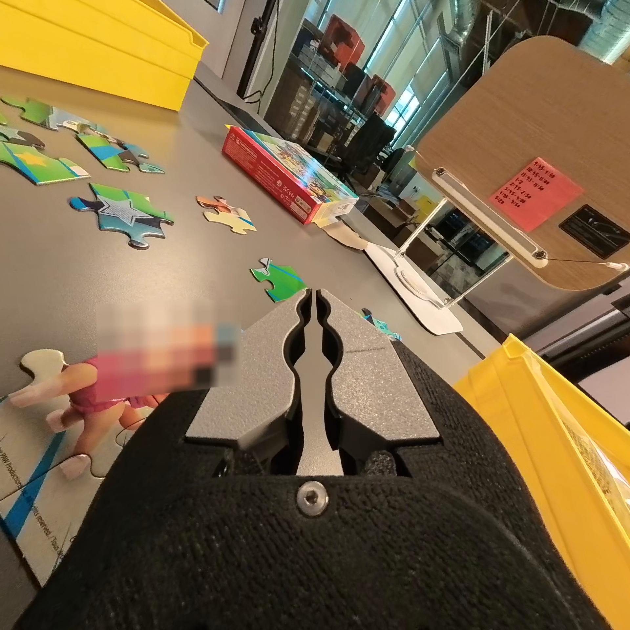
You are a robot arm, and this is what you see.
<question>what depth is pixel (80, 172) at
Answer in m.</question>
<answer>0.216 m.</answer>
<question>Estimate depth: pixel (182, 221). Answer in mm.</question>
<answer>251 mm.</answer>
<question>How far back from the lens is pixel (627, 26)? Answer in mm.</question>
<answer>2575 mm.</answer>
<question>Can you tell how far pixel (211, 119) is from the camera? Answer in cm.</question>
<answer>48.7 cm.</answer>
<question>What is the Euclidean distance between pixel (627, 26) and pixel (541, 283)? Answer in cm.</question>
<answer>254.2 cm.</answer>
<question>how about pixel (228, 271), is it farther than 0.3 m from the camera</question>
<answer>No.</answer>
